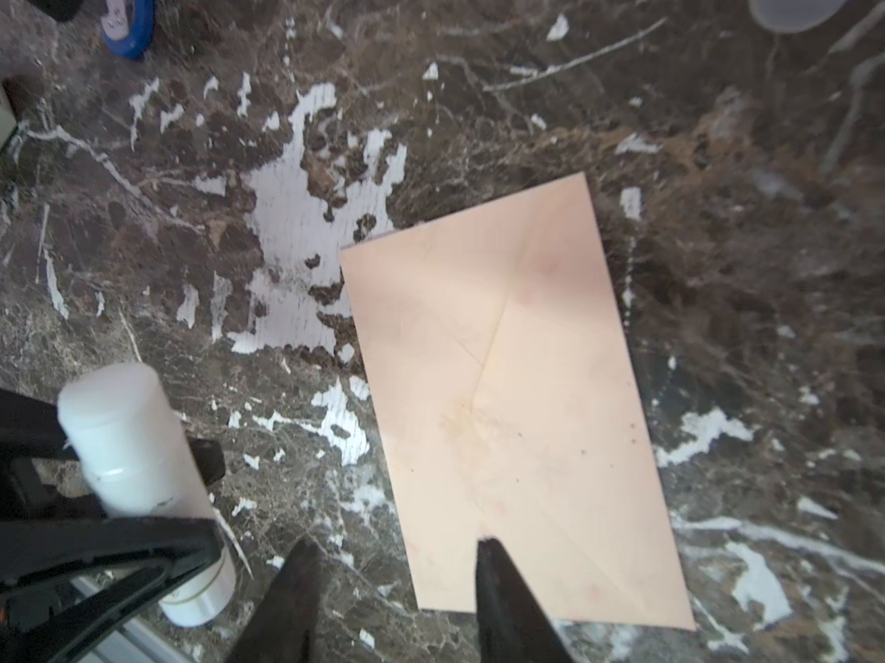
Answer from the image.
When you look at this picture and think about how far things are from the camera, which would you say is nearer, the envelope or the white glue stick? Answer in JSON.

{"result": "white glue stick"}

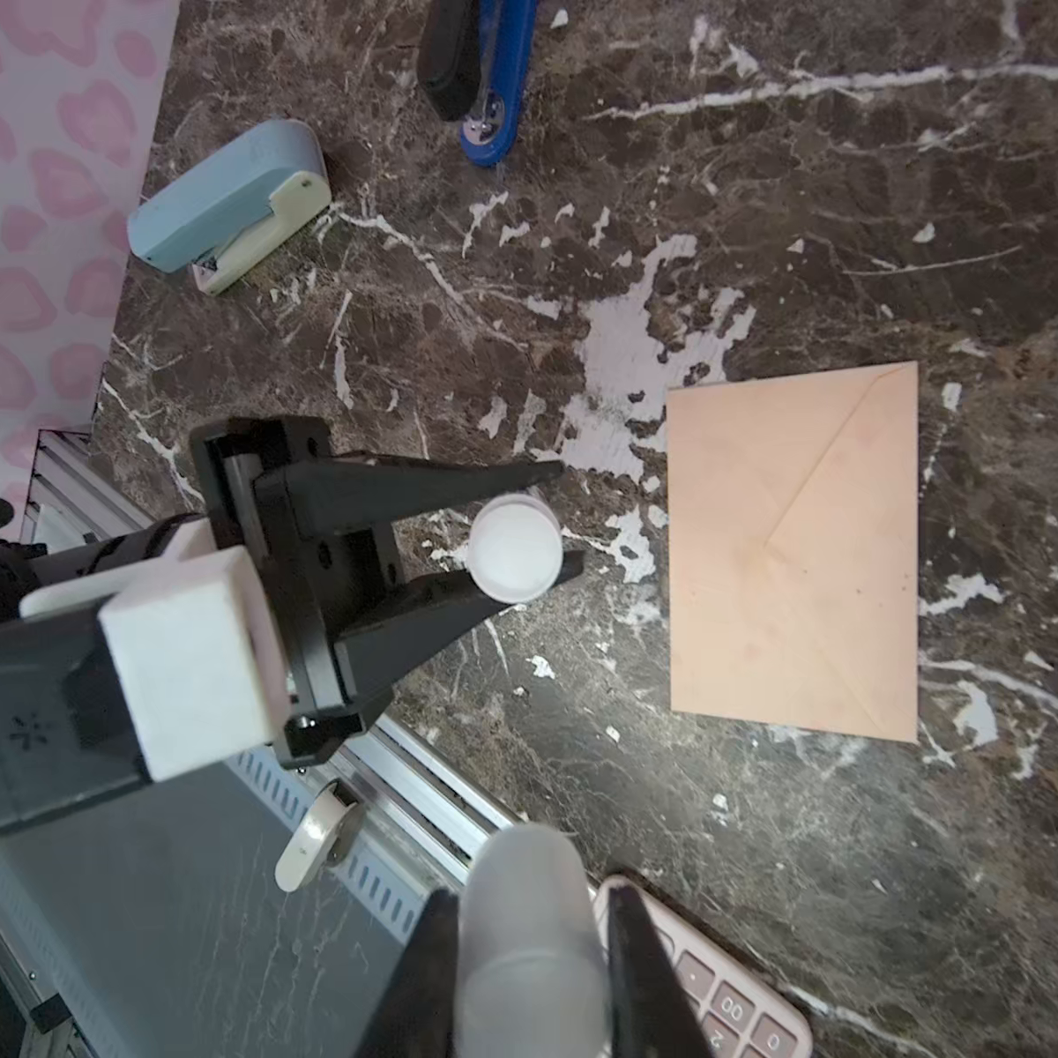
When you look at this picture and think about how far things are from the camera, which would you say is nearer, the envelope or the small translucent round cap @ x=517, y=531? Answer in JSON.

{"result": "small translucent round cap"}

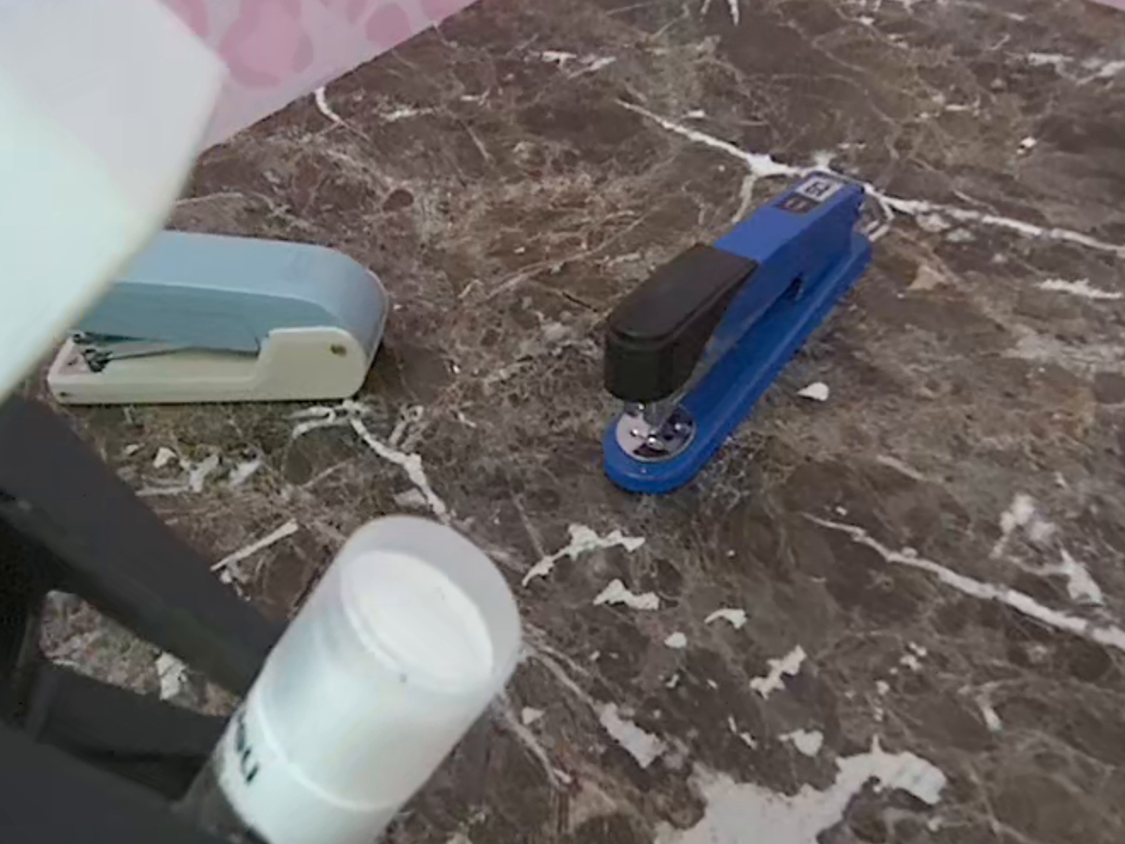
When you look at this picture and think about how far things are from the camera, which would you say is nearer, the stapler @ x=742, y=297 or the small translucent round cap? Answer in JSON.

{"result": "small translucent round cap"}

